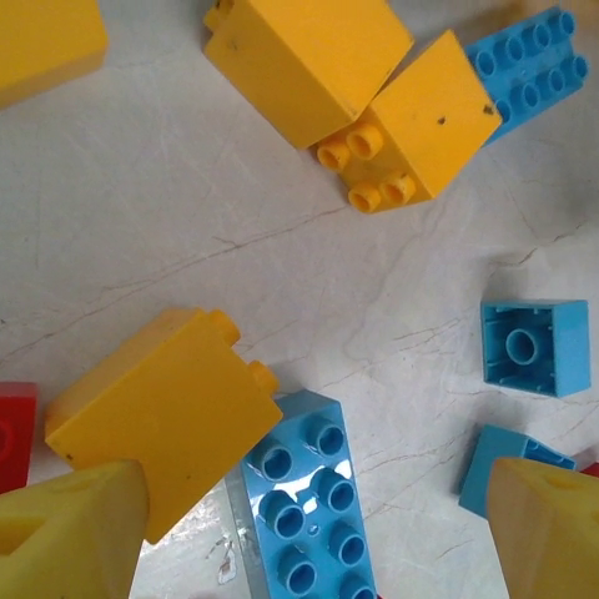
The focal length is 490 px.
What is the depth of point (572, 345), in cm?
16.6
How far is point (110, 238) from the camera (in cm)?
12.4
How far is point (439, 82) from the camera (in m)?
0.135
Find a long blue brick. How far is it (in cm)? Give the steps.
Position in the image: (307, 498)
Edge pixels: (237, 514), (357, 491)
Size in pixels = sqrt((357 - 237)**2 + (514 - 491)**2) = 122 px
Real size ~ 3.3 cm
Depth = focal length * real size / size in pixels = 490 * 3.3 / 122 = 13.3 cm
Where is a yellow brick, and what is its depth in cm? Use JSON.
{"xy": [164, 412], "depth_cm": 10.0}
